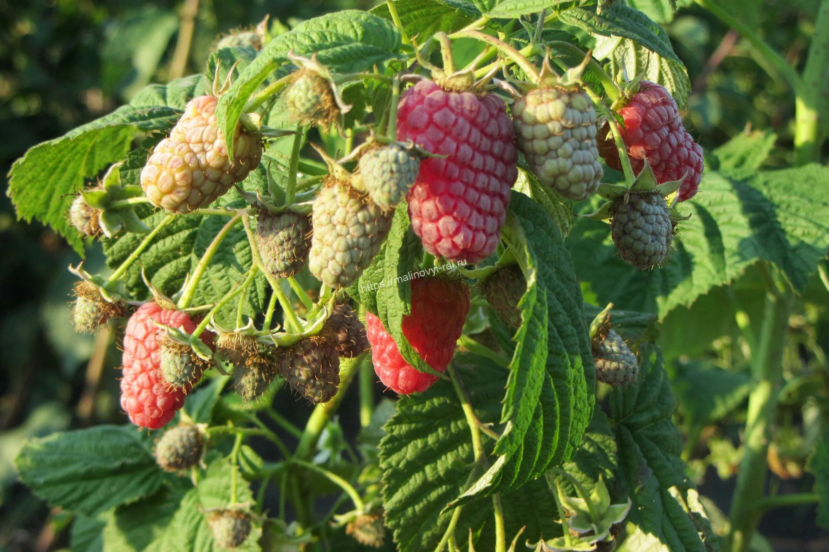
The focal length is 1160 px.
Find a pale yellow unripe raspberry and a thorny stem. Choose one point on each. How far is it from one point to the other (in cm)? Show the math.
Pale yellow unripe raspberry: pixel (197, 161), depth ~ 25.7 cm
Thorny stem: pixel (272, 281), depth ~ 28.4 cm
Difference across the image ~ 3.0 cm
Depth difference = 28.4 - 25.7 = 2.7 cm
Straight-line distance = sqrt(difference across the image**2 + depth difference**2) = sqrt(3.0**2 + 2.7**2) = 4.0 cm
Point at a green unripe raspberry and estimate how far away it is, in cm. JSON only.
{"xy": [560, 139], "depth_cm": 23.7}
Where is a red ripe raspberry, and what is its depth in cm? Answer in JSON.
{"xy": [465, 170], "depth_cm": 23.9}
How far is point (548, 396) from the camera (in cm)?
25.5
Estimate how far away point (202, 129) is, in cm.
25.9
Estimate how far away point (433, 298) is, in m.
0.276
